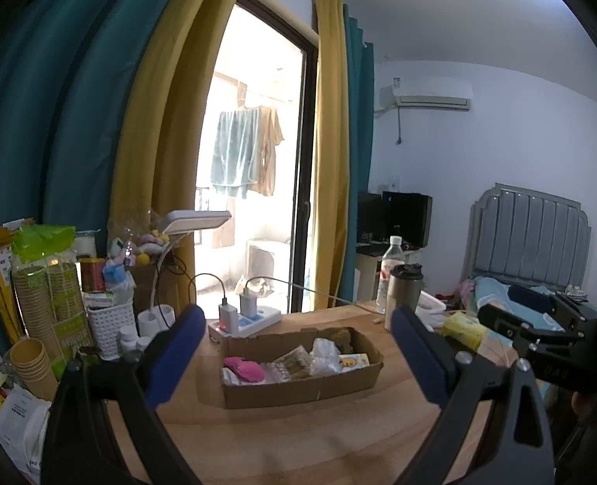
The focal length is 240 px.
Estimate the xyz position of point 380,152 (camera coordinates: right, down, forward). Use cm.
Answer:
(84.5, -92.6, 222.2)

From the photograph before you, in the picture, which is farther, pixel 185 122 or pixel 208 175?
pixel 208 175

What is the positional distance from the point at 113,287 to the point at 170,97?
20.84 inches

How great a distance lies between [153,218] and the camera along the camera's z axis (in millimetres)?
521

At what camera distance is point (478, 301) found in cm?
119.4

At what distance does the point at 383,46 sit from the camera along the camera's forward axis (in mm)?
1727

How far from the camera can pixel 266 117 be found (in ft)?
5.711

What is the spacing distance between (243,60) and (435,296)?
2772 mm

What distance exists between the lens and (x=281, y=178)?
1.887 m

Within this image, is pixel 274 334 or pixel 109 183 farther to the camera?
pixel 109 183

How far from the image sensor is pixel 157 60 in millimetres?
420

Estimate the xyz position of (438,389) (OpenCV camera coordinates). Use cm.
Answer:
(5.1, 5.4, 6.4)

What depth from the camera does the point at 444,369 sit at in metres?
0.065

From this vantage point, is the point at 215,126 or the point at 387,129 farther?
the point at 387,129

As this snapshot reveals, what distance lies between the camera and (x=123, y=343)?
32.3 centimetres

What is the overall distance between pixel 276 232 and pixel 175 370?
1965mm

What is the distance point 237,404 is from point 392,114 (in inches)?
103.71
